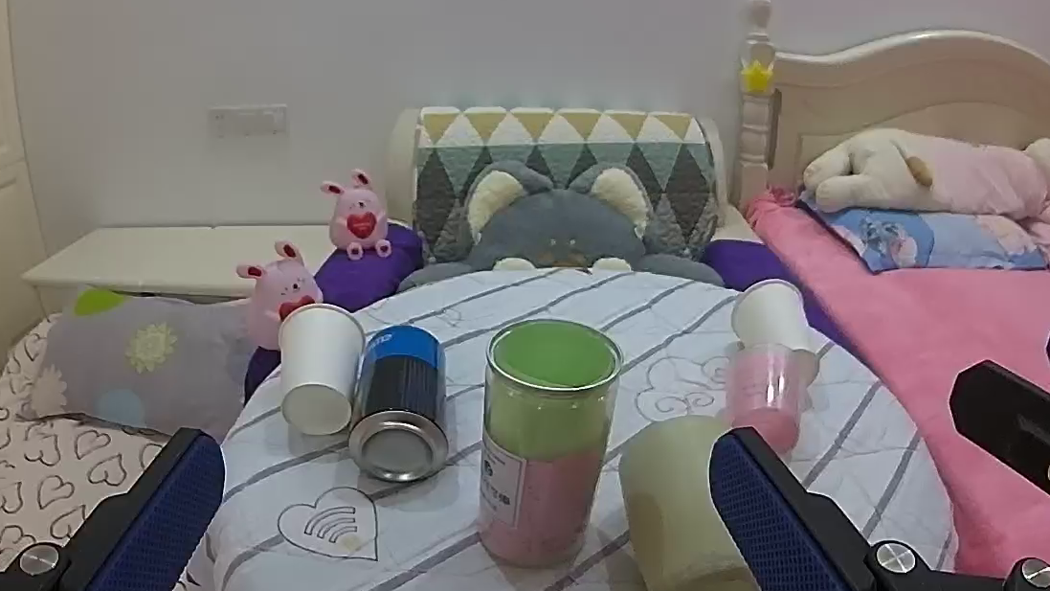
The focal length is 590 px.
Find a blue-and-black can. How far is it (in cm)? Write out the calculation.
Pixel: (398, 443)
Opposite edges: (355, 403), (443, 403)
Size in the image = 443 - 355 = 88 px
Physical size: about 5.8 cm
Distance = focal length * physical size / size in the image = 590 * 5.8 / 88 = 38.9 cm
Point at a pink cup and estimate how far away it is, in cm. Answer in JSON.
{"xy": [765, 391], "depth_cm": 36.3}
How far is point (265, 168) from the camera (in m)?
1.532
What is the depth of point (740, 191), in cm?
133.8
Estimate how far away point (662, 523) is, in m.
0.270
